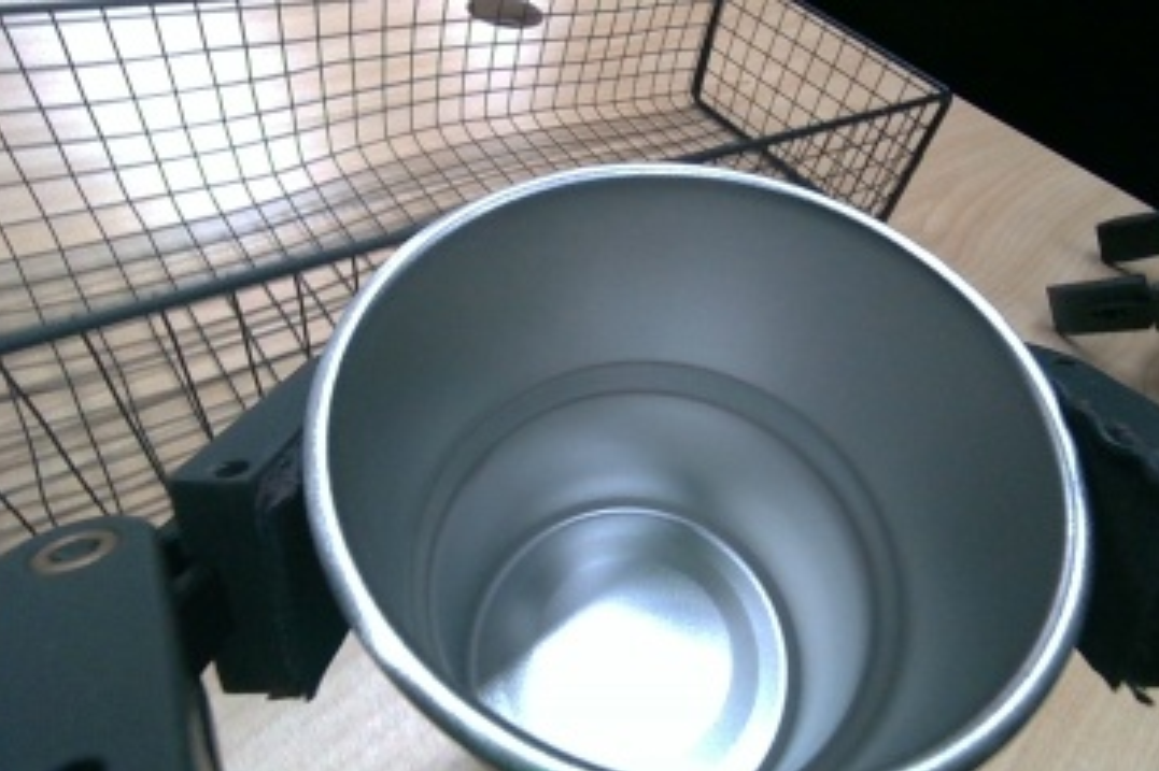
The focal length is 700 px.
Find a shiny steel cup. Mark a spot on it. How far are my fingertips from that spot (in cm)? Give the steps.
Where the fingertips would meet: at (702, 434), depth: about 11.4 cm
Shiny steel cup: at (692, 479), depth: about 11.8 cm
Forward = object depth - fingertip depth = 11.8 - 11.4 = 0.4 cm
Right of the fingertips: about -0.1 cm
Down from the fingertips: about 0.8 cm
Distance = sqrt(forward^2 + right^2 + down^2) = sqrt(0.4^2 + (-0.1)^2 + 0.8^2) = 0.9 cm
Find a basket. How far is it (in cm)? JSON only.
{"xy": [217, 146], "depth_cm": 31.2}
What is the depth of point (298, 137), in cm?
32.1
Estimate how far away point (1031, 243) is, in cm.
39.0
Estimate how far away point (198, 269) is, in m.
0.262
